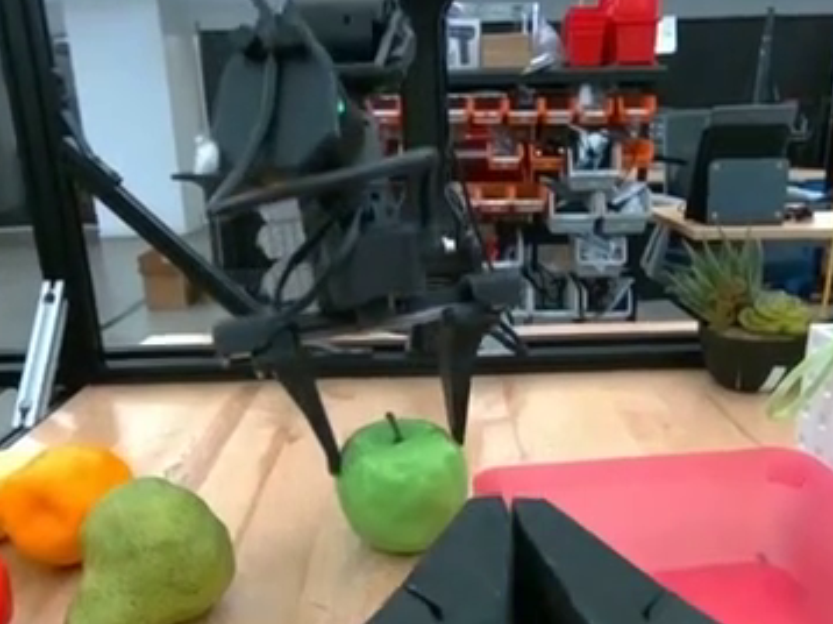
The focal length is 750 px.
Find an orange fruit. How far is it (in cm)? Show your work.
Location: (61, 483)
Edges: (22, 551), (87, 446)
Apparent span = sqrt((87 - 22)**2 + (551 - 446)**2) = 123 px
Real span ~ 6.9 cm
Distance = focal length * real span / apparent span = 750 * 6.9 / 123 = 42.1 cm
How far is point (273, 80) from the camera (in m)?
0.348
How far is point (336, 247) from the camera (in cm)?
37.4
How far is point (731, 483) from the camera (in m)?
0.414
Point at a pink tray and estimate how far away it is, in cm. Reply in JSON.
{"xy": [743, 522], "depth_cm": 42.3}
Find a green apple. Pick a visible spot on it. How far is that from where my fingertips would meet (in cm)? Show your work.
Where the fingertips would meet: at (507, 519), depth ~ 10.9 cm
Green apple: at (403, 476), depth ~ 43.0 cm
Ahead = object depth - fingertip depth = 43.0 - 10.9 = 32.1 cm
Right of the fingertips ~ -2.8 cm
Down from the fingertips ~ 3.0 cm
Distance = sqrt(ahead**2 + right**2 + down**2) = sqrt(32.1**2 + (-2.8)**2 + 3.0**2) = 32.4 cm
